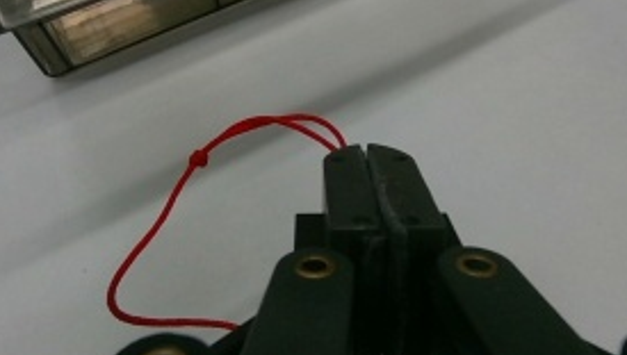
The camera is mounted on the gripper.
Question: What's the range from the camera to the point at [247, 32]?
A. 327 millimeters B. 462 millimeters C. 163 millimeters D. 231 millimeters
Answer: D

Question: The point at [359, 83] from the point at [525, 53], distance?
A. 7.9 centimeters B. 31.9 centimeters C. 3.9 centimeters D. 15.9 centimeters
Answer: A

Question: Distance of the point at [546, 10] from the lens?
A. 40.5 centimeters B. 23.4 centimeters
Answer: B

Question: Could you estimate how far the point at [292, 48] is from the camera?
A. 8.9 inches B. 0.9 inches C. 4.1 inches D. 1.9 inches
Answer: A

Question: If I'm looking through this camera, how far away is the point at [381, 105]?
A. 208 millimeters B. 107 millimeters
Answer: A

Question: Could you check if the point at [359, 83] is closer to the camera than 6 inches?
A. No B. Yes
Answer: A

